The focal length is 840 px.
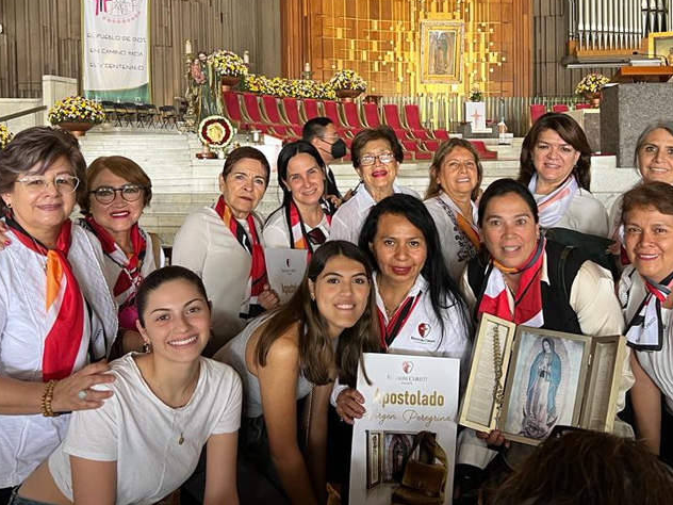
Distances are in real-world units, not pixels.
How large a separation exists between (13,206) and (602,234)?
2255 millimetres

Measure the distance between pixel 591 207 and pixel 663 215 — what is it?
0.81 meters

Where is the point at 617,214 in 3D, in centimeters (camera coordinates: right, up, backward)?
(110, 15, -329)

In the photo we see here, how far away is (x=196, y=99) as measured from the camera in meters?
11.2

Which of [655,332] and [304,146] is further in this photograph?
[304,146]

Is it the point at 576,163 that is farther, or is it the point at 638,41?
the point at 638,41

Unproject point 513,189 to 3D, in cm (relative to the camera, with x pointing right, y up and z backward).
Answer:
(58, 21, -275)

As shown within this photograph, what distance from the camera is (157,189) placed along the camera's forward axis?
10.00m

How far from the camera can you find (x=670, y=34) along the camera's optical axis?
1316cm

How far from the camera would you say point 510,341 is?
2.54 meters

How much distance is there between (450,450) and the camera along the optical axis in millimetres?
2603

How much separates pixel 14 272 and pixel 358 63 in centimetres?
1415

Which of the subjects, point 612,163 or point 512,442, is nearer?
point 512,442

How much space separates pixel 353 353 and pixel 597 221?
4.28 feet

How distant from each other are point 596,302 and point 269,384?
3.44ft

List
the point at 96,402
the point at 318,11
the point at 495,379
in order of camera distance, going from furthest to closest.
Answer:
the point at 318,11
the point at 495,379
the point at 96,402

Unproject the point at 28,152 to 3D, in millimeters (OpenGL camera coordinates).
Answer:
(-782, 253, -2160)

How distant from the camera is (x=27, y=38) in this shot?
14296 millimetres

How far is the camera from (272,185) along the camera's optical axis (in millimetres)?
8709

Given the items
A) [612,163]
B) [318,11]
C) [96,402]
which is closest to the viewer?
[96,402]

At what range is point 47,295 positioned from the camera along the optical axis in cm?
218

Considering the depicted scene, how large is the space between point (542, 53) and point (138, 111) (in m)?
7.98

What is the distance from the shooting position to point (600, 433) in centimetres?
120
